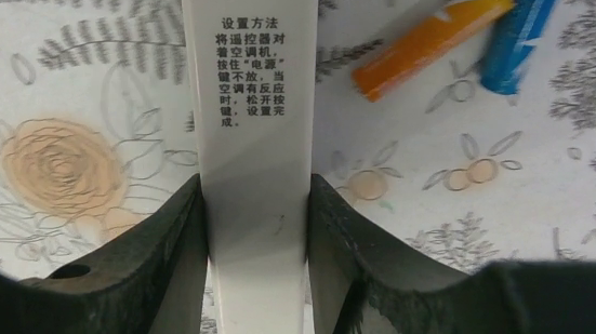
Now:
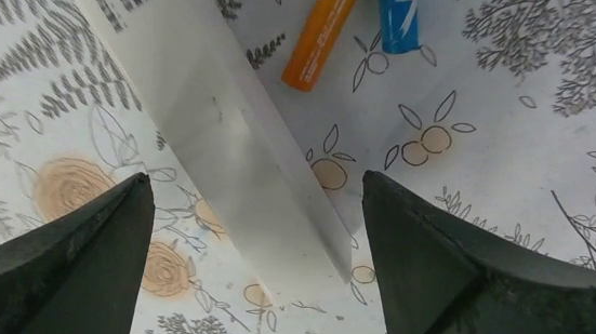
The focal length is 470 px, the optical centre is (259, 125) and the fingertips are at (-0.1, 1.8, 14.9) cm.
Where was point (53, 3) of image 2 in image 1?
out of view
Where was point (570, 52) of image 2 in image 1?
out of view
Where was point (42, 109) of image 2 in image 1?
[39, 56]
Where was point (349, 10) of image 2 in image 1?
[465, 39]
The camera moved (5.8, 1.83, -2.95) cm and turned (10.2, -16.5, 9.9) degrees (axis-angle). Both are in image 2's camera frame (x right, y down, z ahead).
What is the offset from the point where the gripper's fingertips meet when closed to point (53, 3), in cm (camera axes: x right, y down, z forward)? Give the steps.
Match in image 1: out of view, so can't triangulate
Estimated depth ≈ 15.6 cm
Right of the camera = (x − centre x) × depth ÷ focal length = (53 − 259) × 15.6 ÷ 470 = -6.8 cm
Down from the camera = (y − centre y) × depth ÷ focal length = (3 − 125) × 15.6 ÷ 470 = -4.0 cm
Offset = (right, down, depth) − fingertips = (-6.8, -4.0, 15.6) − (-0.1, 1.8, 14.9) = (-6.7, -5.8, 0.7) cm
Between the fingers? no
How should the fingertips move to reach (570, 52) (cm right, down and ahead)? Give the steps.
Match in image 1: out of view, so can't triangulate
Estimated depth ≈ 13.2 cm
Right of the camera = (x − centre x) × depth ÷ focal length = (570 − 259) × 13.2 ÷ 470 = 8.7 cm
Down from the camera = (y − centre y) × depth ÷ focal length = (52 − 125) × 13.2 ÷ 470 = -2.1 cm
Offset = (right, down, depth) − fingertips = (8.7, -2.1, 13.2) − (-0.1, 1.8, 14.9) = (8.8, -3.9, -1.7) cm
Between the fingers? no
